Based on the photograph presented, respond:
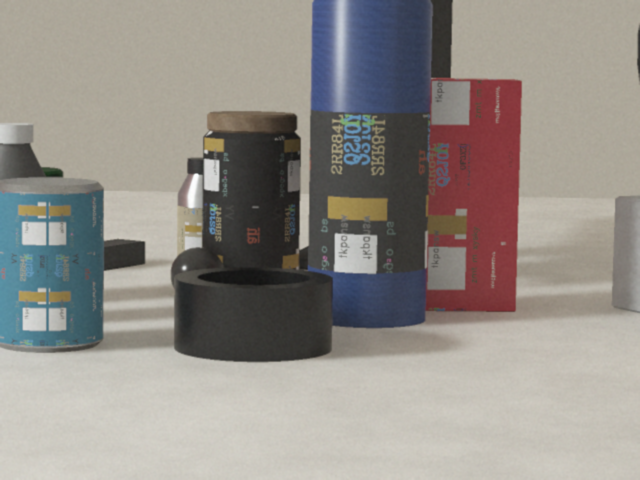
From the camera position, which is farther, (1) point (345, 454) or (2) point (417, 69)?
(2) point (417, 69)

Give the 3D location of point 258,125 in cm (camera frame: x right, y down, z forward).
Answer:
(-4.9, -9.2, 150.2)

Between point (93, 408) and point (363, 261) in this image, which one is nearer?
point (93, 408)

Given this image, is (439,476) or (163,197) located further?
(163,197)

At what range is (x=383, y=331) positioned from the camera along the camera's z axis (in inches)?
52.48

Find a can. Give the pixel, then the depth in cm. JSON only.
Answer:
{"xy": [51, 264], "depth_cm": 121.4}

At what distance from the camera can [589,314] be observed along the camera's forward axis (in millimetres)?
1429

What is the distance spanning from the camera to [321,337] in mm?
1227

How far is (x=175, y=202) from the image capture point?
2278 mm

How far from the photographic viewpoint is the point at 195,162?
1607 millimetres

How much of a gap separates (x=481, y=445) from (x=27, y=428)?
241 millimetres

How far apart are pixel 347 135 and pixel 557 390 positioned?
0.294 m

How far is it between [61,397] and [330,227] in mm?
326

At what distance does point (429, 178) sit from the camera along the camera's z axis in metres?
1.420

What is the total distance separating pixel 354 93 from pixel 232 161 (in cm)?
20.3

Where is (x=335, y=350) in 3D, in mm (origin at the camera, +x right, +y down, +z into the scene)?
(10, 74, 1251)

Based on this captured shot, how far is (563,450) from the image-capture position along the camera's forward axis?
0.964 metres

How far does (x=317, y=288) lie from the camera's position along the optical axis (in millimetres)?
1218
